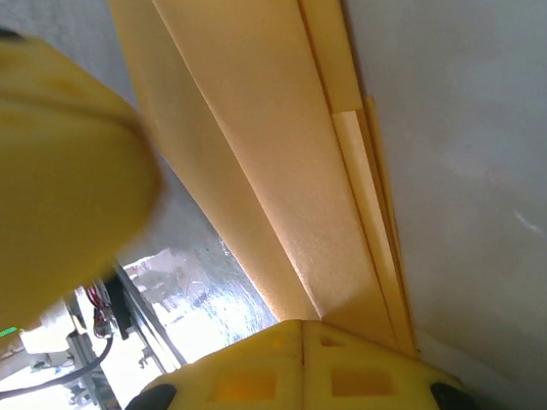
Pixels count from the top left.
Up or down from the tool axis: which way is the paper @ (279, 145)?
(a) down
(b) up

b

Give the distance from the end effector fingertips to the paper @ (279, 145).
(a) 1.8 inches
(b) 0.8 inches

a

